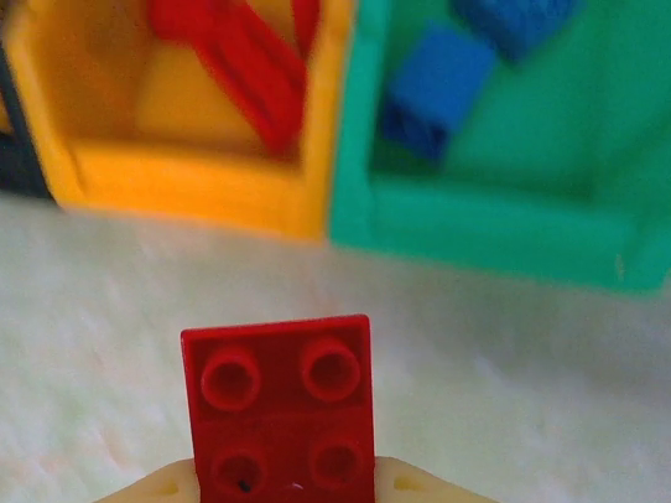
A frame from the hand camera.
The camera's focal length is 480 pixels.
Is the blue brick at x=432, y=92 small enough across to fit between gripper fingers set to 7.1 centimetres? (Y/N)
Y

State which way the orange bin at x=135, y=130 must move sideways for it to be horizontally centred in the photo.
right

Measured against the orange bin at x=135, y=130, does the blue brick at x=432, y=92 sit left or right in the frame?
right

